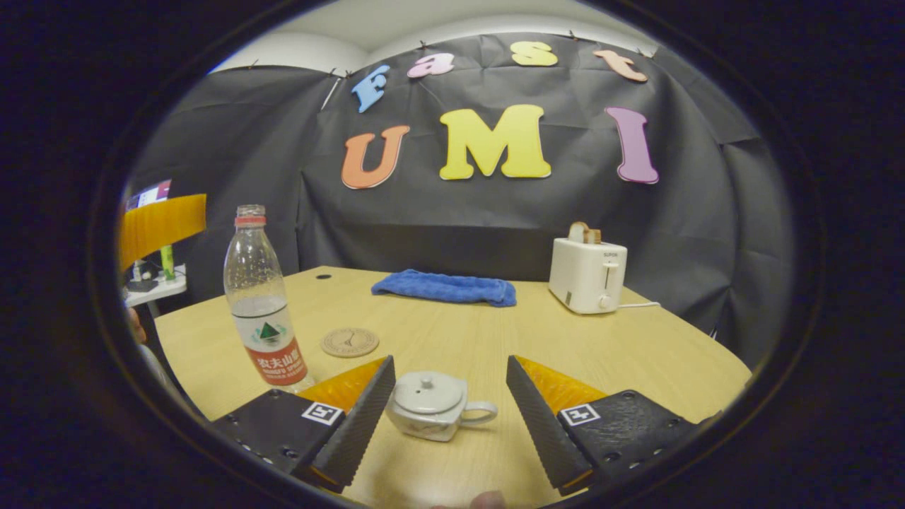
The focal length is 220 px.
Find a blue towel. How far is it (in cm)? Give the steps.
Pixel: (438, 287)
Opposite edges: (380, 280), (515, 294)
Size in pixels = √((515 - 380)² + (294 - 280)²) = 136 px
Physical size ≈ 35.0 cm
Depth = focal length × physical size / size in pixels = 220 × 35.0 / 136 = 56.6 cm
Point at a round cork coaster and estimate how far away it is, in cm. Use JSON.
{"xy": [347, 341], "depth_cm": 29.5}
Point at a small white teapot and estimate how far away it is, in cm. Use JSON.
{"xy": [428, 404], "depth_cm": 12.3}
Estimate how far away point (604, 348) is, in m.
0.27
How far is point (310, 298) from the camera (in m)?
0.47
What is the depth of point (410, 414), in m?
0.12
